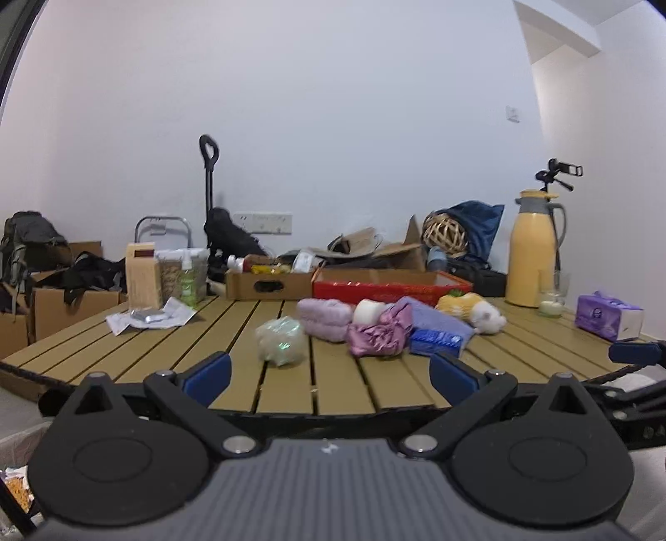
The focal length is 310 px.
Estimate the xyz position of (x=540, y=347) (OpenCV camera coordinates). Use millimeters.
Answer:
(341, 114, 415)

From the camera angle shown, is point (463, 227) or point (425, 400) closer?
point (425, 400)

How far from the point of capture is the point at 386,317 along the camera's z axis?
0.446 m

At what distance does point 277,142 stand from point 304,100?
23.9 centimetres

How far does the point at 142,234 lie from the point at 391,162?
1.201 m

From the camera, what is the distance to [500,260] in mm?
1418

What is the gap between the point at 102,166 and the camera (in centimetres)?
117.7

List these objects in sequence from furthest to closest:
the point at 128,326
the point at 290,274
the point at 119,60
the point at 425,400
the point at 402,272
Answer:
the point at 119,60 → the point at 402,272 → the point at 290,274 → the point at 128,326 → the point at 425,400

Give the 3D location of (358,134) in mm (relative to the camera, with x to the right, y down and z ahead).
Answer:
(121, -641, 1287)

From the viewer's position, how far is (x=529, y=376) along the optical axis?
321 mm

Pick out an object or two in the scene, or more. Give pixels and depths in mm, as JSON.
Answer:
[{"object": "slat table", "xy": [200, 333], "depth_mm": 479}]

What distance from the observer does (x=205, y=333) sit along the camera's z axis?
0.487 meters

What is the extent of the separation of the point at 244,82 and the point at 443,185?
1.053 meters

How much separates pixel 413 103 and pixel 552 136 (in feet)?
6.061

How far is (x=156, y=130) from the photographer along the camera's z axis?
3.904 ft

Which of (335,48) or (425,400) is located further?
(335,48)

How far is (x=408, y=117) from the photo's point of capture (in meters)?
1.291

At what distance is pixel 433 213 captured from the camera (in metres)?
1.284
